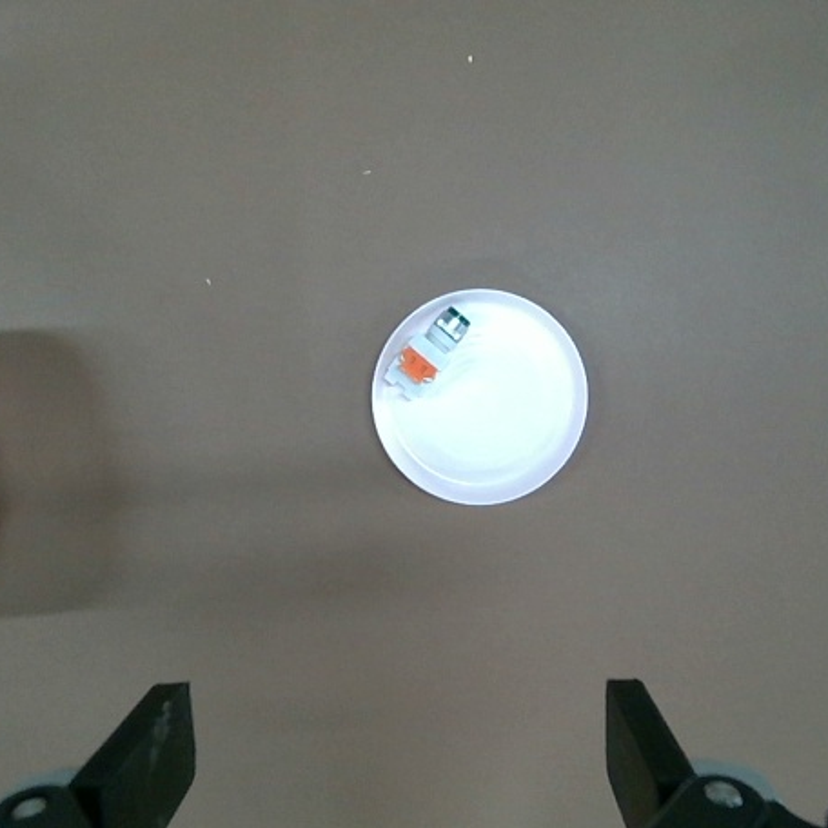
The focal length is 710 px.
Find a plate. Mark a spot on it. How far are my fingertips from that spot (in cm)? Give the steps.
Where the fingertips would meet: at (399, 694), depth: about 16.4 cm
Plate: at (491, 431), depth: about 61.8 cm
Forward = object depth - fingertip depth = 61.8 - 16.4 = 45.4 cm
Right of the fingertips: about 5.1 cm
Down from the fingertips: about -6.6 cm
Straight-line distance = sqrt(forward^2 + right^2 + down^2) = sqrt(45.4^2 + 5.1^2 + (-6.6)^2) = 46.2 cm
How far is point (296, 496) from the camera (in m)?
0.63
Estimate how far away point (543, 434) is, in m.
0.61
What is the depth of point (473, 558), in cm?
63.2
